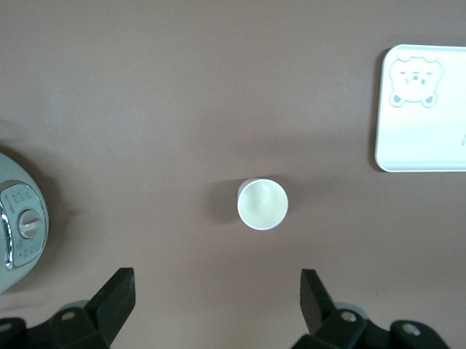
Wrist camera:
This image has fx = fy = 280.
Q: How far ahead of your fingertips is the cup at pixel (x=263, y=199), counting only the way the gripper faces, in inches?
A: 13.2in or so.
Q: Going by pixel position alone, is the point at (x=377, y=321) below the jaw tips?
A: Yes.
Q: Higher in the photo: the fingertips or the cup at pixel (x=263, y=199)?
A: In the photo, the cup at pixel (x=263, y=199) appears higher than the fingertips.
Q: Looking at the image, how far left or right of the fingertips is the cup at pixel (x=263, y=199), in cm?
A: 5.9cm to the right, approximately.
